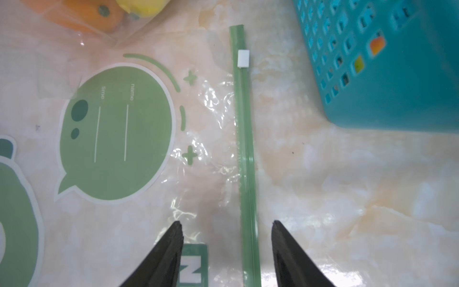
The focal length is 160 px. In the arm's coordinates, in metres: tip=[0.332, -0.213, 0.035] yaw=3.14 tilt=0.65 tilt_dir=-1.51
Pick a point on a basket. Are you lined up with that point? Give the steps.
Basket: pixel (397, 99)
Going straight down, the gripper lands at: (229, 219)
Error right in the picture ~ 0.064 m
Error up in the picture ~ 0.056 m
Picture right, in the arm's axes = (cos(yaw), sin(yaw)) = (cos(3.14), sin(3.14)) = (-1.000, 0.002)
Picture up, in the arm's axes = (-sin(yaw), cos(yaw)) = (-0.002, -1.000)
Move = error right * picture right + error up * picture up = 0.064 * (-1.000, 0.002) + 0.056 * (-0.002, -1.000) = (-0.064, -0.056) m
Goal = tip + move = (0.332, -0.213) + (-0.064, -0.056) = (0.268, -0.269) m
Length of the move = sqrt((-0.064)**2 + (-0.056)**2) = 0.085 m
Lined up (within 0.02 m)? 0.085 >= 0.02, so no
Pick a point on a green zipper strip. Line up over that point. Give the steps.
Green zipper strip: pixel (244, 149)
Going straight down, the gripper lands at: (229, 219)
Error right in the picture ~ 0.013 m
Error up in the picture ~ 0.049 m
Picture right, in the arm's axes = (cos(yaw), sin(yaw)) = (cos(3.14), sin(3.14)) = (-1.000, 0.002)
Picture up, in the arm's axes = (-sin(yaw), cos(yaw)) = (-0.002, -1.000)
Move = error right * picture right + error up * picture up = 0.013 * (-1.000, 0.002) + 0.049 * (-0.002, -1.000) = (-0.013, -0.049) m
Goal = tip + move = (0.332, -0.213) + (-0.013, -0.049) = (0.319, -0.262) m
Length of the move = sqrt((-0.013)**2 + (-0.049)**2) = 0.051 m
Lined up before the move (within 0.02 m)? 0.051 >= 0.02, so no
